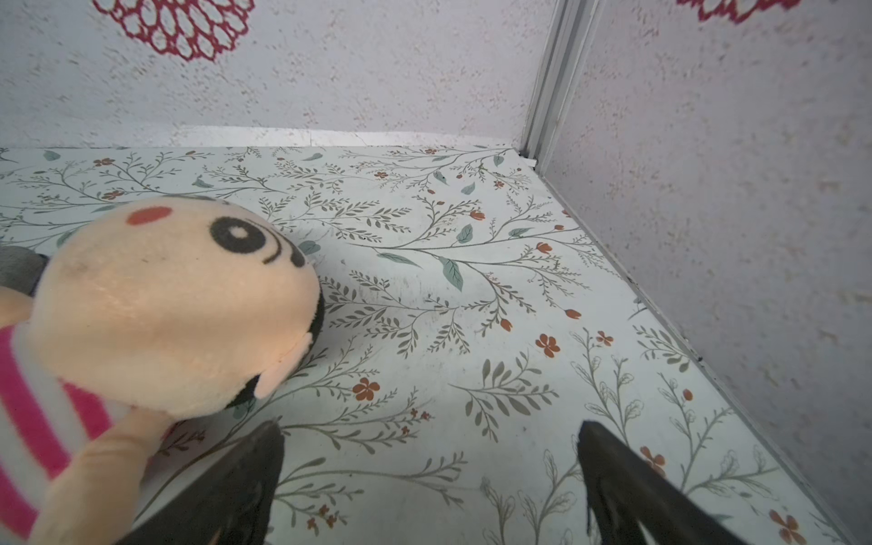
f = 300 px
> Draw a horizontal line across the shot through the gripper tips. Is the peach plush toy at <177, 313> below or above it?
above
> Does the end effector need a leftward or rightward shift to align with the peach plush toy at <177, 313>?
left
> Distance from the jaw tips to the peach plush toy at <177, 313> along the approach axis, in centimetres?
3.6
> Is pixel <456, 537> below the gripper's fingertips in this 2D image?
yes
